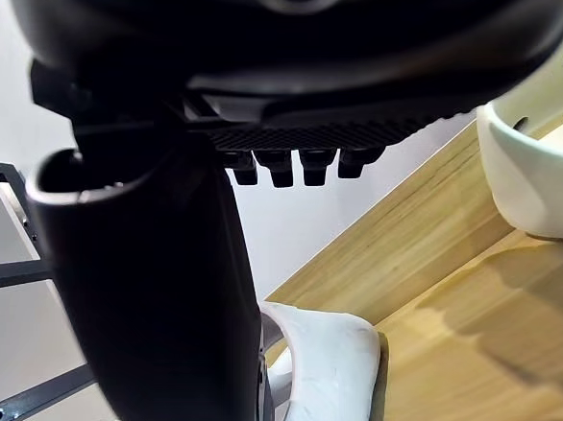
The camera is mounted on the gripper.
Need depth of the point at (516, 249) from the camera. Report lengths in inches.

Around 5 in.

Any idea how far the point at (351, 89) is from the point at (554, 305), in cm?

Around 11 cm.

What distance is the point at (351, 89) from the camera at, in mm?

Around 53 mm.

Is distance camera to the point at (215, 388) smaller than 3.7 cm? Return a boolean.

False

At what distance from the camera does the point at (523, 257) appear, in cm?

Around 12 cm.

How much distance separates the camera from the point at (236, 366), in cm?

Around 7 cm.

